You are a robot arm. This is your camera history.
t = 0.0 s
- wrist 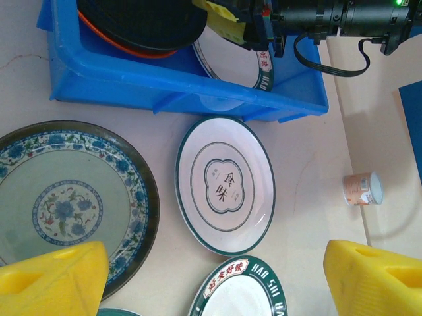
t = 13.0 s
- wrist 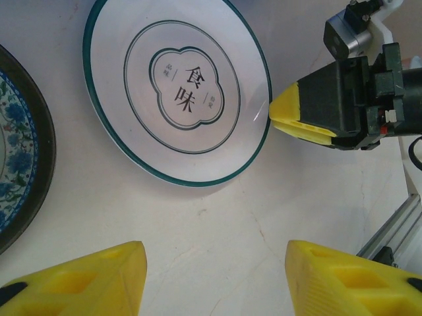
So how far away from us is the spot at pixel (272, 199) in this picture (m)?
0.286 m
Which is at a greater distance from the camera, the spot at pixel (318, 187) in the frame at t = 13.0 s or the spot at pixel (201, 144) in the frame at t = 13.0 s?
The spot at pixel (318, 187) in the frame at t = 13.0 s
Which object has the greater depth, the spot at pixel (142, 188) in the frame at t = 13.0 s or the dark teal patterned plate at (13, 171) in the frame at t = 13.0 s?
The spot at pixel (142, 188) in the frame at t = 13.0 s
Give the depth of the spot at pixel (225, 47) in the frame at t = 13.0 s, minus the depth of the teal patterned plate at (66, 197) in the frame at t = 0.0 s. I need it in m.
0.036 m
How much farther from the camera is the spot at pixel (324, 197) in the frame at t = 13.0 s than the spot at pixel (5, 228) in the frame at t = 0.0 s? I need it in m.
0.163 m
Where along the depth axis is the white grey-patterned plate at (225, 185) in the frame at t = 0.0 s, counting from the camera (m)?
0.344 m
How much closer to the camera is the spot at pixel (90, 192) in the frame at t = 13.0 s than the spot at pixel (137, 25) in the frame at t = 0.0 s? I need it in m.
0.084 m
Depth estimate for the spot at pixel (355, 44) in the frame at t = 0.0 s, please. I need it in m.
0.716 m
